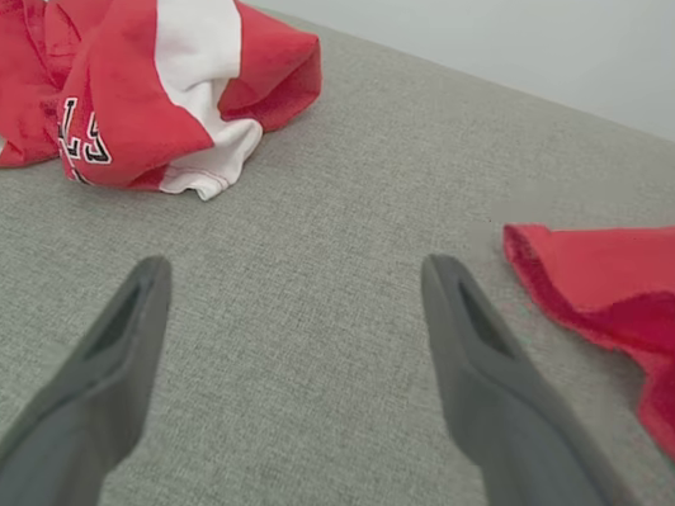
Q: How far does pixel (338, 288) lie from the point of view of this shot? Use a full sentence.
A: From the viewpoint of this photo, pixel (338, 288) is 24.5 cm away.
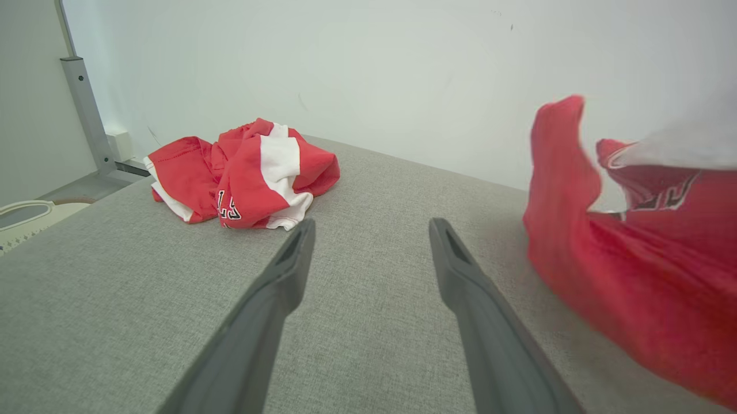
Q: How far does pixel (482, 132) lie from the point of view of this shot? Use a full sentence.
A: From the viewpoint of this photo, pixel (482, 132) is 60.0 cm away.
